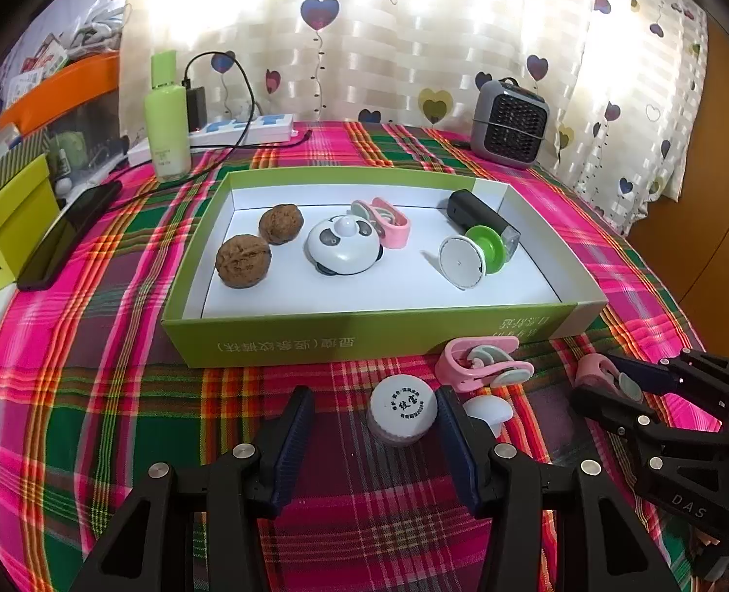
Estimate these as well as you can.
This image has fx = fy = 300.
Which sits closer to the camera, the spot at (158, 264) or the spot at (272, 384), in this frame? The spot at (272, 384).
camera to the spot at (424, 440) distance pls Approximately 116 mm.
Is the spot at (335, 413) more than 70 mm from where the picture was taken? Yes.
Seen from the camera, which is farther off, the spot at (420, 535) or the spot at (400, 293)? The spot at (400, 293).
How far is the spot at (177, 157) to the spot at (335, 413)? Approximately 309 mm.
